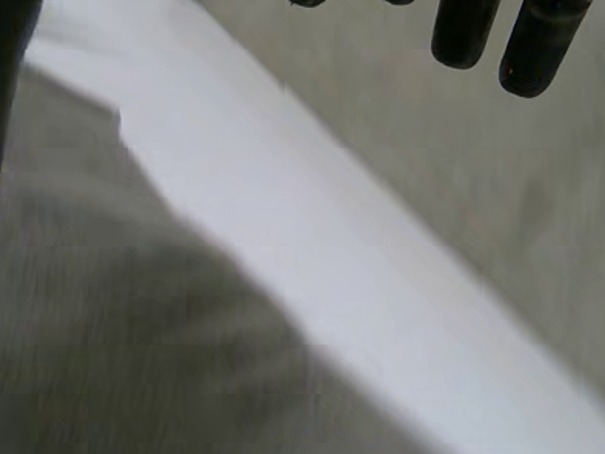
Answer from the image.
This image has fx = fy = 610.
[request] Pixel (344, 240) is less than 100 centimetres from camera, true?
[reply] Yes.
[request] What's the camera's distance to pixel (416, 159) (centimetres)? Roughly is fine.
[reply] 72 centimetres.
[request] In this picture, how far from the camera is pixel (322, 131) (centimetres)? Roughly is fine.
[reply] 76 centimetres.
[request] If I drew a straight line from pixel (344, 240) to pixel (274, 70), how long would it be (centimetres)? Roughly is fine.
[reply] 38 centimetres.
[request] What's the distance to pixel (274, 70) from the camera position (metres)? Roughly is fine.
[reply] 0.83 metres.
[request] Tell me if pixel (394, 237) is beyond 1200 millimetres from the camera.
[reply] No.
